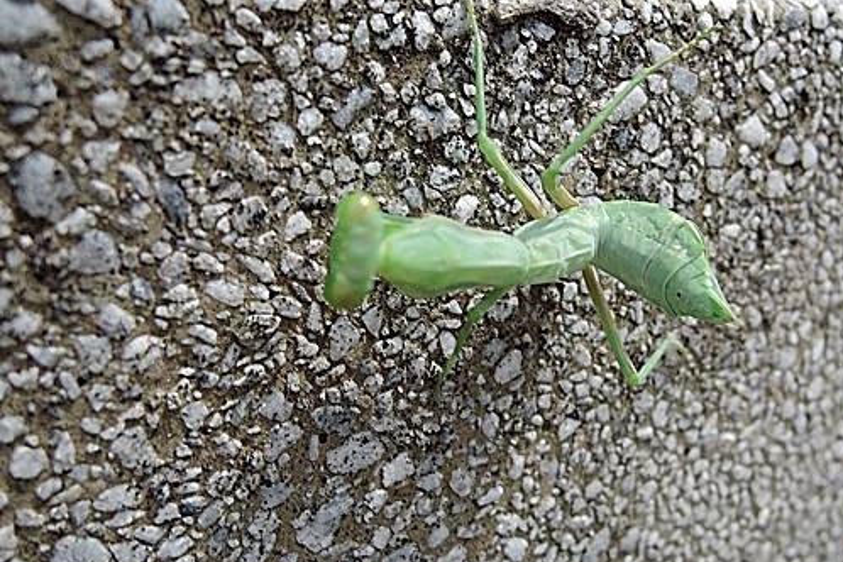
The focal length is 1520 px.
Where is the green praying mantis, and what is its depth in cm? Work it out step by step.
Position in the image: (535, 244)
Edges: (332, 231), (705, 251)
Size in pixels = sqrt((705 - 332)**2 + (251 - 231)**2) = 374 px
Actual size ~ 4.4 cm
Depth = focal length * actual size / size in pixels = 1520 * 4.4 / 374 = 17.9 cm
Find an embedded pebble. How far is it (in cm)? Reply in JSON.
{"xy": [88, 2], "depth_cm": 15.9}
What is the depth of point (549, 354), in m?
0.210
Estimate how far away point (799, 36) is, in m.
0.225
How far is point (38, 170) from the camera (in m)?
0.160
